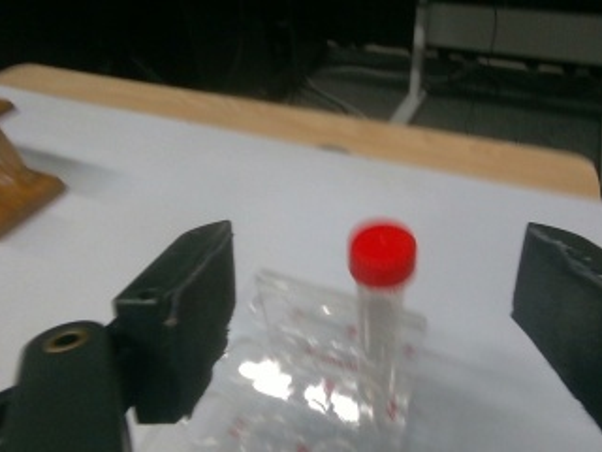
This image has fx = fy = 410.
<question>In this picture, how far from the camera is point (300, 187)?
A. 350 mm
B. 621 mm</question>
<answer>A</answer>
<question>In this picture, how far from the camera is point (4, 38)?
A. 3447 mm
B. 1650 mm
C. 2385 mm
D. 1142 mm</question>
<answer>D</answer>
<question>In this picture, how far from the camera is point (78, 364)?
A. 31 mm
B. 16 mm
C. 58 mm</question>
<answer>C</answer>
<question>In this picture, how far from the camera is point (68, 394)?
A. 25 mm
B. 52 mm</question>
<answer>B</answer>
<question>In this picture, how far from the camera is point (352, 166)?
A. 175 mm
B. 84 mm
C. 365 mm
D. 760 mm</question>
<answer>C</answer>
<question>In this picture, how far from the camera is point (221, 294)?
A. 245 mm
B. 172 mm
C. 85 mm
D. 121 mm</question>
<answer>C</answer>
